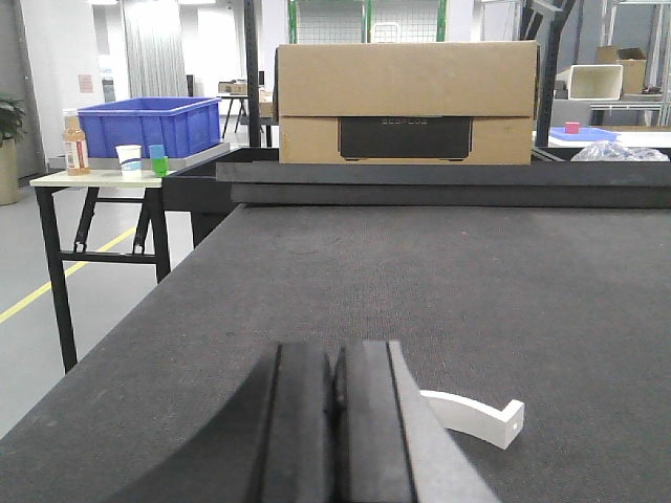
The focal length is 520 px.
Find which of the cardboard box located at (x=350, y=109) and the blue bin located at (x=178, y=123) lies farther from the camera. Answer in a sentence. It's the blue bin.
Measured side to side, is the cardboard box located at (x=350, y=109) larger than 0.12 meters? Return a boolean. True
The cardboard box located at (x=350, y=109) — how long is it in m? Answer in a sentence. I'd say 0.47 meters.
